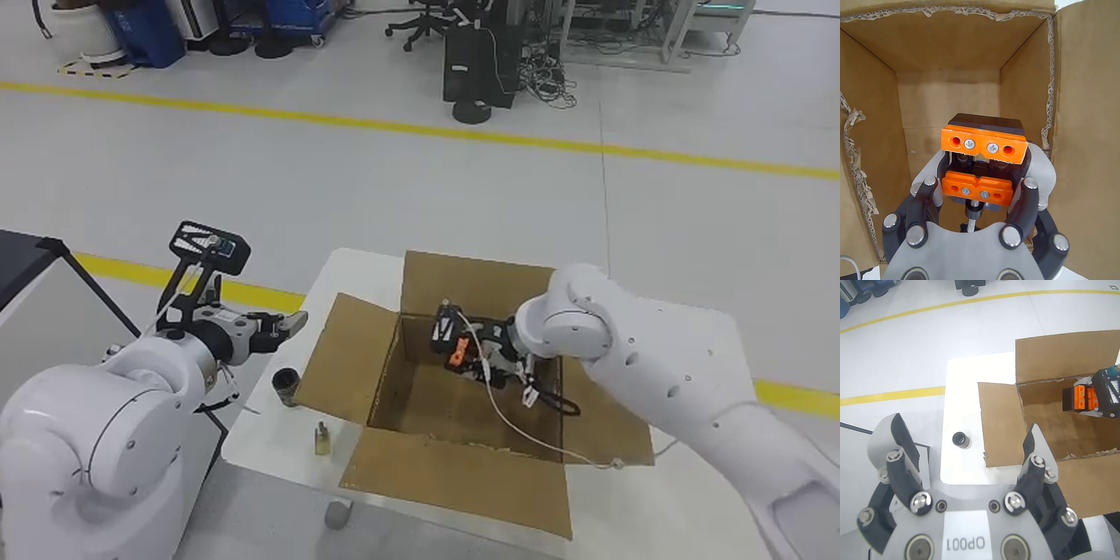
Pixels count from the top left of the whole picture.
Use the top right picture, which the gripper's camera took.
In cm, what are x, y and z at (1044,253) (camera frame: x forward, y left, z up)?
(6.3, -3.1, -5.5)

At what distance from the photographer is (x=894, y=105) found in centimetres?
23.9

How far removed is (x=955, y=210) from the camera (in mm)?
263

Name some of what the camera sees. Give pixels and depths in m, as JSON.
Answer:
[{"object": "small vise", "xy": [984, 144], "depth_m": 0.083}]

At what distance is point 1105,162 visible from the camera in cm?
12.6

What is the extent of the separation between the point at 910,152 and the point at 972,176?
23.7 cm

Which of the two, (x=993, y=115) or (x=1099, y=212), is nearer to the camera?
(x=1099, y=212)

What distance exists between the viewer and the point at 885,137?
20.1 cm

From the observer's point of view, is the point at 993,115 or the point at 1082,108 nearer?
the point at 1082,108

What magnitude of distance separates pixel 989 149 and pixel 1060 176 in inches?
4.54

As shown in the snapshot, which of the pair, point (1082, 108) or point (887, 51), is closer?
point (1082, 108)

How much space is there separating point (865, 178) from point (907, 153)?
13.7 cm

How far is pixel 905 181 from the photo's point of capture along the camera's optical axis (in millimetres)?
258

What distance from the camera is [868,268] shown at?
140 mm

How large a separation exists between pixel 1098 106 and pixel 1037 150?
0.08 meters

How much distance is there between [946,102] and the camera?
0.28m

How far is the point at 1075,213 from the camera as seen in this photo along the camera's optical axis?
0.15m

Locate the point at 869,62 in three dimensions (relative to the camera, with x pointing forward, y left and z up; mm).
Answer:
(167, 161, 114)
